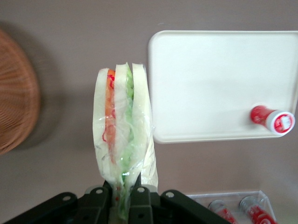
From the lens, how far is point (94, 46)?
404mm

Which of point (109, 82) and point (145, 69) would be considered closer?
point (109, 82)

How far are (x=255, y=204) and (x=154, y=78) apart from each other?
1.473 feet

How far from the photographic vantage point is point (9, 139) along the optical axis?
40.2 centimetres

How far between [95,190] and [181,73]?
1.195ft

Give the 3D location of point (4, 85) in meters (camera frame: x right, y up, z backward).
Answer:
(-0.321, 0.063, -0.395)

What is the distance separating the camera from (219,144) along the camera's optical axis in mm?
485

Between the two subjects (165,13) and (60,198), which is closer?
(60,198)

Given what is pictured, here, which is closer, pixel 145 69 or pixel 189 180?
pixel 145 69

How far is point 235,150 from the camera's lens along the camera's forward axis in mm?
493

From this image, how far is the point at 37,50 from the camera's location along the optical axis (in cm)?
39.6

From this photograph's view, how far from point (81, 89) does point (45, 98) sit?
0.087 m

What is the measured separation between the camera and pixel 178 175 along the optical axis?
1.639ft

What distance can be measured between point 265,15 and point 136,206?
50.1 cm

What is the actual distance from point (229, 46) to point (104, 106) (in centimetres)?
39.0

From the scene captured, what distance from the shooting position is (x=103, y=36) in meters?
0.400

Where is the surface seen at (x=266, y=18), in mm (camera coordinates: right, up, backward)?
(268, 220, -414)

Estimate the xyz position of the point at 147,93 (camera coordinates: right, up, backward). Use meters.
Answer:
(-0.002, 0.016, -0.145)

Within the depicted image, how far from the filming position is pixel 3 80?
1.287ft

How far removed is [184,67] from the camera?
1.400 feet

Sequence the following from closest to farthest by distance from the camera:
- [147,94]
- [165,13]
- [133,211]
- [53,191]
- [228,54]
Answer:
[133,211]
[147,94]
[165,13]
[228,54]
[53,191]

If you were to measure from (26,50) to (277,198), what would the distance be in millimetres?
776

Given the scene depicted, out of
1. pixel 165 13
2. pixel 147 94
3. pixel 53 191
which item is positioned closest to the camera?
pixel 147 94
